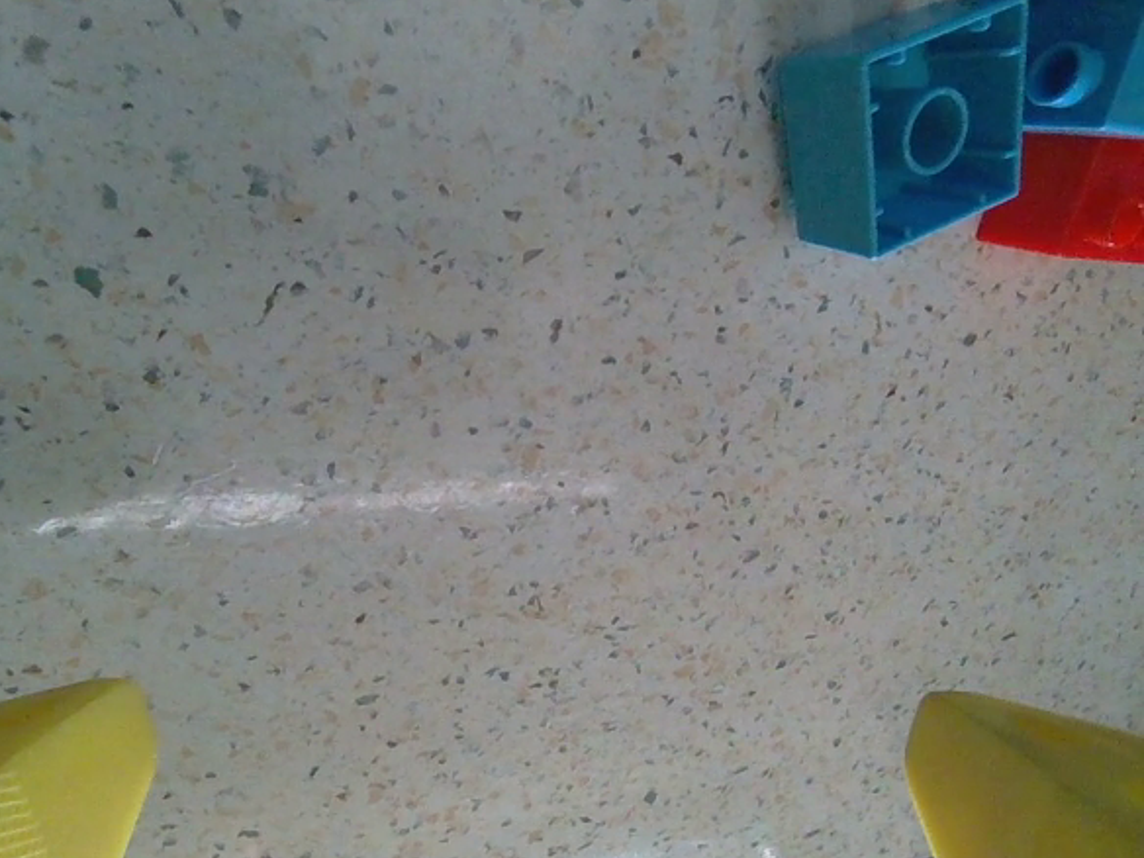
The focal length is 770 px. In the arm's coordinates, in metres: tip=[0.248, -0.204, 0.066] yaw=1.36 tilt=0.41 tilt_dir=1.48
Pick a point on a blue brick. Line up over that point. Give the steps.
Blue brick: pixel (902, 110)
Spot straight below the gripper: (410, 519)
Error right in the image ≈ 0.077 m
Error up in the image ≈ 0.069 m
Image right, in the arm's axes = (cos(yaw), sin(yaw)) = (cos(1.36), sin(1.36)) = (0.209, 0.978)
Image up, in the arm's axes = (-sin(yaw), cos(yaw)) = (-0.978, 0.209)
Move = error right · image right + error up · image up = 0.077 · (0.209, 0.978) + 0.069 · (-0.978, 0.209) = (-0.051, 0.090) m
New position = tip + move = (0.248, -0.204) + (-0.051, 0.090) = (0.197, -0.114) m
Distance to move = √((-0.051)² + 0.090²) = 0.103 m
Lined up already (within 0.02 m)? 0.103 ≥ 0.02, so no
